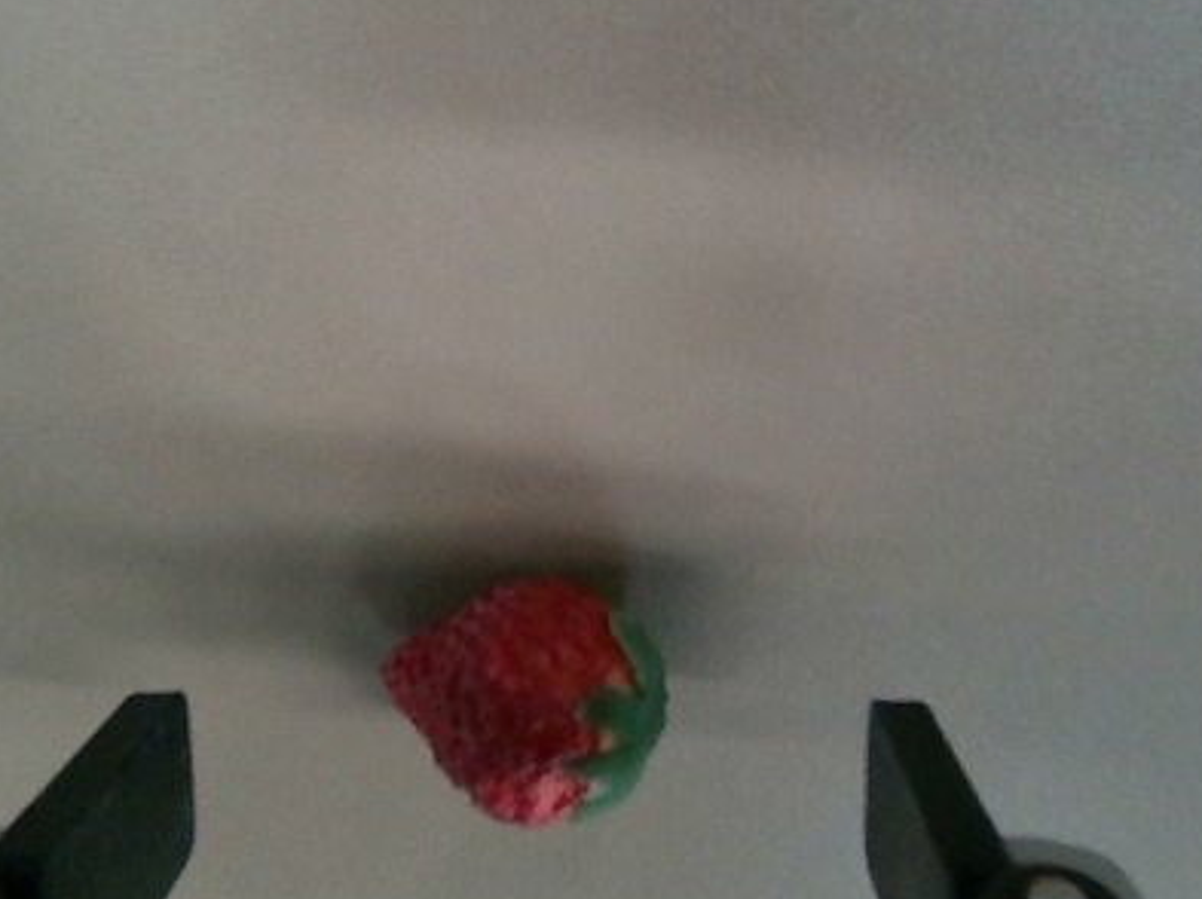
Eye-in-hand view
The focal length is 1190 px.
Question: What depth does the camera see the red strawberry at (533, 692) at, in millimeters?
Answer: Around 151 mm.

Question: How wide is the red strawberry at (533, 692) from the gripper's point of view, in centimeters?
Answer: That'd be about 3.1 cm.

